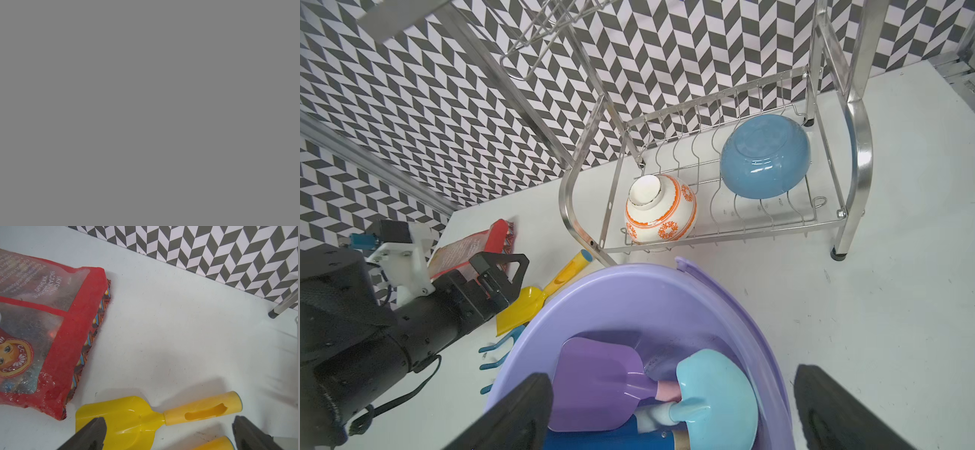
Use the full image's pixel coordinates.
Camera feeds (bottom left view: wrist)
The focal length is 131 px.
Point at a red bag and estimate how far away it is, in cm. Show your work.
Position in the image: (78, 334)
Endpoints: (7, 404), (38, 258)
Size in the image = √((38 - 7)² + (404 - 258)²) = 149 px
Physical size ≈ 21.4 cm
Depth = focal length · physical size / size in the image = 131 · 21.4 / 149 = 18.8 cm
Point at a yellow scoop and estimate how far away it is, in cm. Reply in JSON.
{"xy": [129, 420], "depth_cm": 16.5}
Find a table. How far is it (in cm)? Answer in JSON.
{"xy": [174, 321], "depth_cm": 25.8}
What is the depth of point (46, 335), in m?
0.16
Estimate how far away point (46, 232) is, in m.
0.31
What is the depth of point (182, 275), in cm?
32.1
